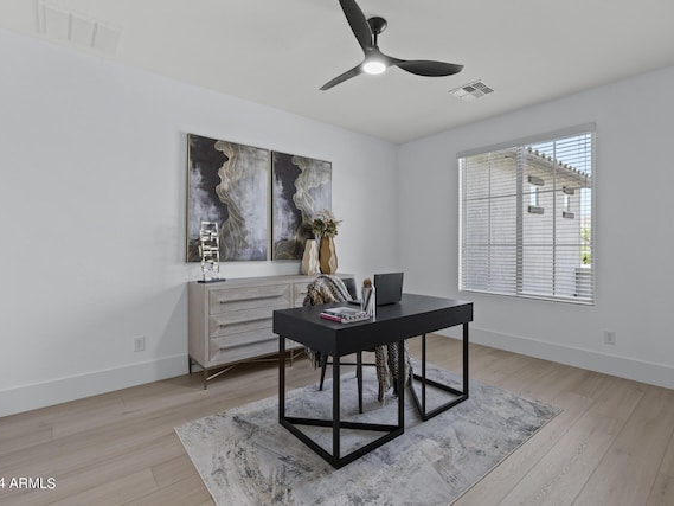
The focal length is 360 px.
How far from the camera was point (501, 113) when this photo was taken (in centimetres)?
392

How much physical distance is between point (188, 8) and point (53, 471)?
2.75 m

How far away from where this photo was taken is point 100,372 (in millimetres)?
2910

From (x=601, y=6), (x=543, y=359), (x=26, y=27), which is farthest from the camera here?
(x=543, y=359)

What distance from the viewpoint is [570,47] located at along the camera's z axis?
259 cm

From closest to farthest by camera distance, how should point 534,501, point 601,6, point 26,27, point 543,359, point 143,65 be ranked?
point 534,501
point 601,6
point 26,27
point 143,65
point 543,359

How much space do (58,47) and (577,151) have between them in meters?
4.52

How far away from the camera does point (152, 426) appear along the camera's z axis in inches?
94.3

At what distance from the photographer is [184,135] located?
3.32 meters

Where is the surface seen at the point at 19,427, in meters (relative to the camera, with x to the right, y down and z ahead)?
(-2.06, 1.13, 2.41)

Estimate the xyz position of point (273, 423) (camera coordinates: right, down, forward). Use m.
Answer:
(-0.42, 1.13, 2.38)

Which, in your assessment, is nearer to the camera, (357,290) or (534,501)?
(534,501)

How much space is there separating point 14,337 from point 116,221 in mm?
1050

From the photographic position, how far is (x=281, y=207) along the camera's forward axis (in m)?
3.89

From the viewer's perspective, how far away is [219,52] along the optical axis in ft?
9.09

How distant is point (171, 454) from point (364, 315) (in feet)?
4.43

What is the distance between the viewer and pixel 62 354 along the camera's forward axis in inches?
109

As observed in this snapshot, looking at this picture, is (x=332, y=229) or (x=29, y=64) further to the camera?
(x=332, y=229)

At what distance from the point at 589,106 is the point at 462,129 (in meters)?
1.38

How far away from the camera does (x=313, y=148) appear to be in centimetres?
420

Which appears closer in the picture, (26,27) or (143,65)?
(26,27)

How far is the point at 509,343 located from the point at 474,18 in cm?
318

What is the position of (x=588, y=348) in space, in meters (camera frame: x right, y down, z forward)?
(2.42, 0.92, 3.32)
